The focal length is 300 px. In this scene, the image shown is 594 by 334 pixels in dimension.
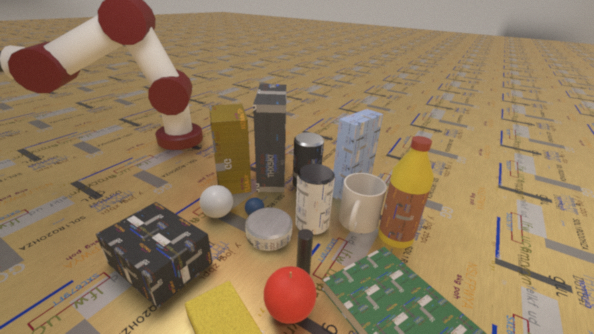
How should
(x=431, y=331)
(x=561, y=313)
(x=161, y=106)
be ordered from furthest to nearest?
1. (x=161, y=106)
2. (x=561, y=313)
3. (x=431, y=331)

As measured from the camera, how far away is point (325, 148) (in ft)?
2.85

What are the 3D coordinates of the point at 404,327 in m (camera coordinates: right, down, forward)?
(0.141, 0.210, 0.387)

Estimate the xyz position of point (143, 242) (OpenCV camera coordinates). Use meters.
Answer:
(-0.228, 0.112, 0.439)

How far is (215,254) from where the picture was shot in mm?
509

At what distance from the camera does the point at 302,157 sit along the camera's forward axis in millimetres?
633

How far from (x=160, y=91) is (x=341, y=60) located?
4.996 feet

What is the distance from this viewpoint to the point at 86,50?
681 millimetres

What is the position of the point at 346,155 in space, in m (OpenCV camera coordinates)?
(0.099, -0.023, 0.593)

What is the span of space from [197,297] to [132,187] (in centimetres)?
37.7

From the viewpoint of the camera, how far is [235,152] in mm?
610

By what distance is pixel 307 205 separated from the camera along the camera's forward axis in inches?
20.58

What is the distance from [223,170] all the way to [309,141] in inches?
7.57

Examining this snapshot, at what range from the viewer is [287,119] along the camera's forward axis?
3.468 feet

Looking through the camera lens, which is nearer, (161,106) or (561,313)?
(561,313)

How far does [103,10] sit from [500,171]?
1.04 m

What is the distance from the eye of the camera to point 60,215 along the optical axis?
580 millimetres

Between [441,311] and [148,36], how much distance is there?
31.97 inches

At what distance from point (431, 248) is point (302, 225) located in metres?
0.24

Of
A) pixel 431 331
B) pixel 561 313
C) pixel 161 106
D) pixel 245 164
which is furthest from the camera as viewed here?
pixel 161 106

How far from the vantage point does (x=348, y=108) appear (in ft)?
3.88

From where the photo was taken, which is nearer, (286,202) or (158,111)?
(286,202)

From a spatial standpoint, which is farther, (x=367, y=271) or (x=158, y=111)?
(x=158, y=111)
